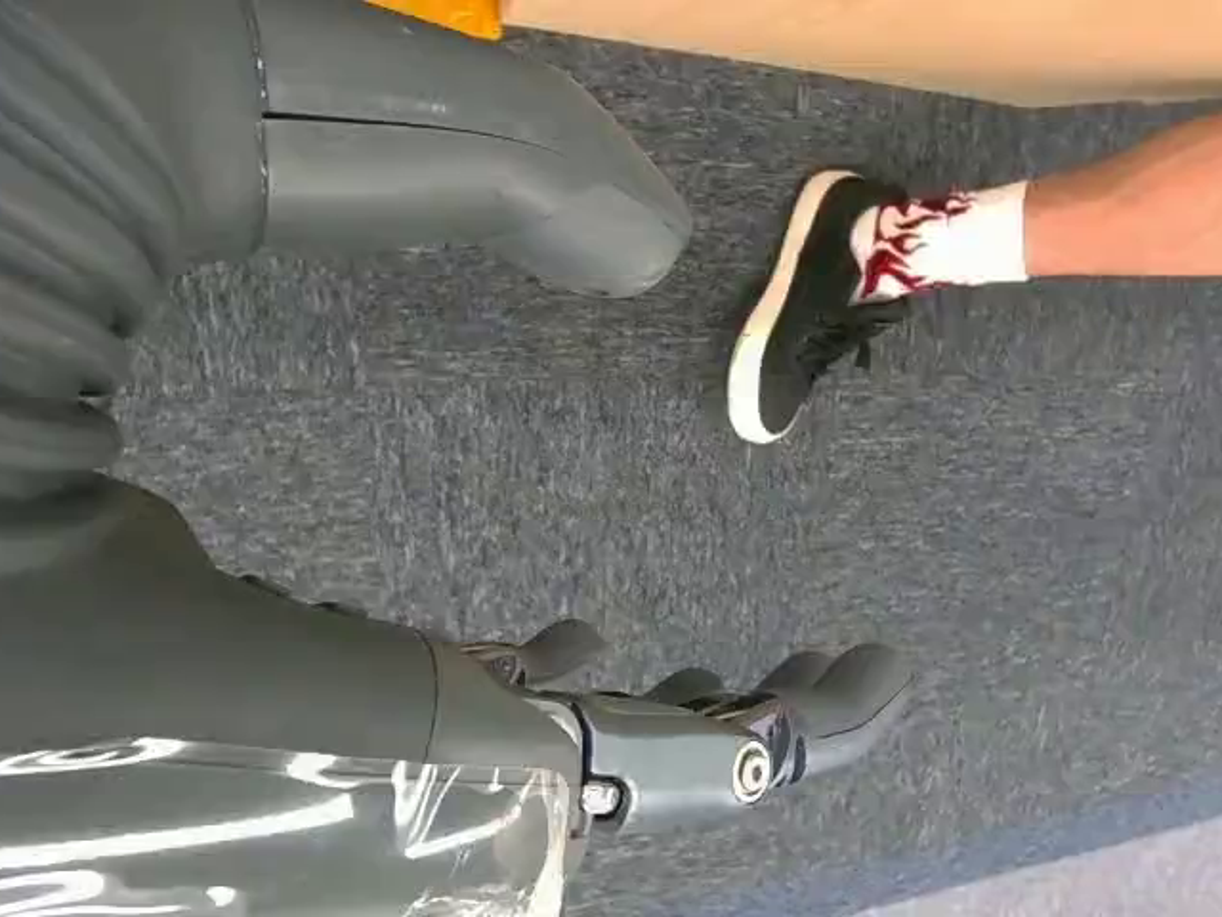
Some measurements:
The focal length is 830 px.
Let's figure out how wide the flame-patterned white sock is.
0.075 m

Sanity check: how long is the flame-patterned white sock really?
0.149 m

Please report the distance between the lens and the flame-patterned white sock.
0.725 m

